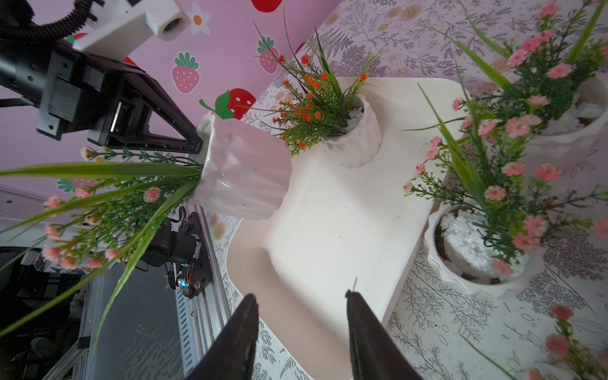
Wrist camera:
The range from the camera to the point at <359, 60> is four hundred sixty-eight millimetres.
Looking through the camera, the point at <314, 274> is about three hundred forty-six millimetres away.
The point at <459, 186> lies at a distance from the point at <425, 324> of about one hundred sixty-four millimetres.
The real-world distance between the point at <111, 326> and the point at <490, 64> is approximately one thousand seventeen millimetres.
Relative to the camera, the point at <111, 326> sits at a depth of five hundred ninety-eight millimetres.
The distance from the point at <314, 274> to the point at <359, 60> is four hundred twenty-three millimetres.
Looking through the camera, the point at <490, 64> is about three hundred twenty millimetres away.
